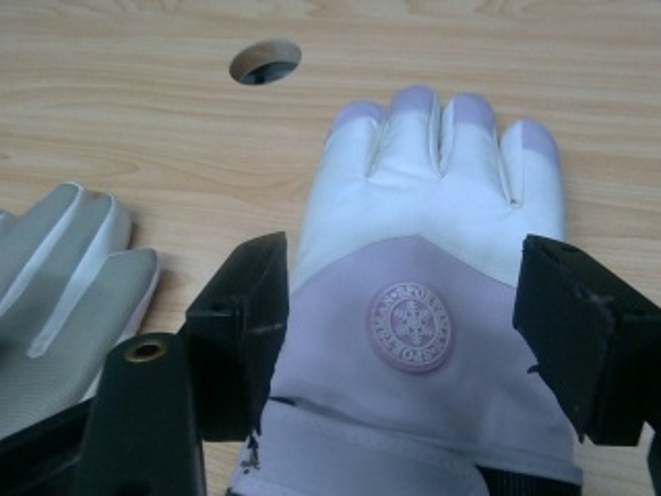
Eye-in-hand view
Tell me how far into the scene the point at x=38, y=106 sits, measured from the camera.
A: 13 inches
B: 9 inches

A

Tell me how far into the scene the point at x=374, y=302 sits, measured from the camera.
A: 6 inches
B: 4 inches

A

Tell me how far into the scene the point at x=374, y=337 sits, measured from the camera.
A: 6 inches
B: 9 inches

A

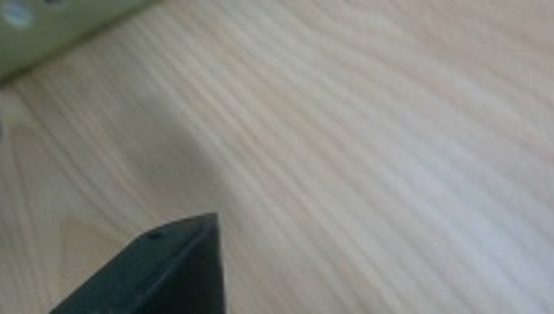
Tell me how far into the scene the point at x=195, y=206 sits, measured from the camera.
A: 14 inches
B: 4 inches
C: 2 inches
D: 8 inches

D

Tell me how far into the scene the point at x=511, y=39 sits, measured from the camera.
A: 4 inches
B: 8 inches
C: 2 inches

B

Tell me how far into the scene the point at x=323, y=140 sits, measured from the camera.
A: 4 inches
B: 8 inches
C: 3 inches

B

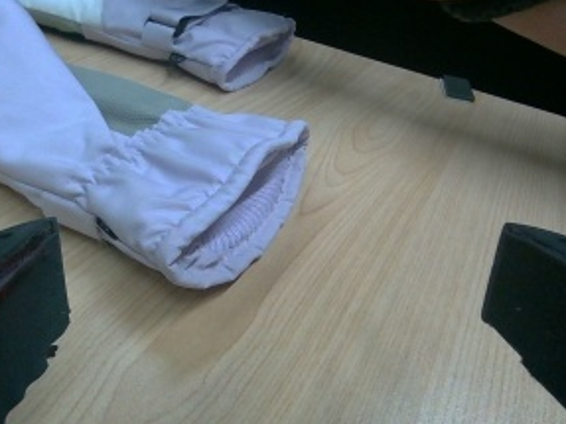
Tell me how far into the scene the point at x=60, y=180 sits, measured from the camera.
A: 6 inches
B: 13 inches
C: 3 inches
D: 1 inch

A

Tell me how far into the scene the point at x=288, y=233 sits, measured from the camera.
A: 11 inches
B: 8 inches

B

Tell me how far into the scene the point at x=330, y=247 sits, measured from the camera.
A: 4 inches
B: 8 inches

B

